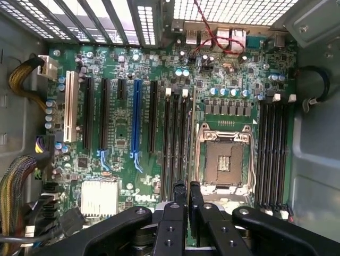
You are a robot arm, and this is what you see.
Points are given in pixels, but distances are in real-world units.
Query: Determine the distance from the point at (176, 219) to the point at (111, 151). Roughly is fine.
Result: approximately 19 centimetres
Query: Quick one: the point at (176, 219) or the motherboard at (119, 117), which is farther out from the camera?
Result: the motherboard at (119, 117)
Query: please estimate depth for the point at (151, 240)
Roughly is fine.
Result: approximately 10 centimetres
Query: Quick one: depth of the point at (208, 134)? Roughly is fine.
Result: approximately 27 centimetres
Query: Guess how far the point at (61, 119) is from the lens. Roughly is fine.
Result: approximately 27 centimetres
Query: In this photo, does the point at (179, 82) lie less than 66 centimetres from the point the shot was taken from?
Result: yep
